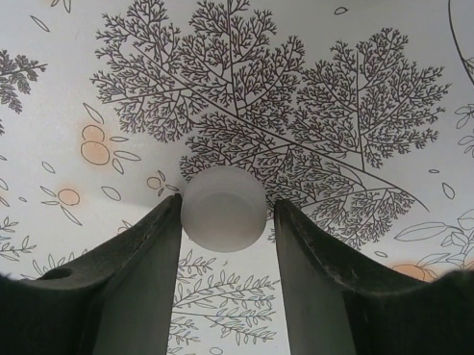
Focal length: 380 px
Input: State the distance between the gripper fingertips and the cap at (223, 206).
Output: 0.015 meters
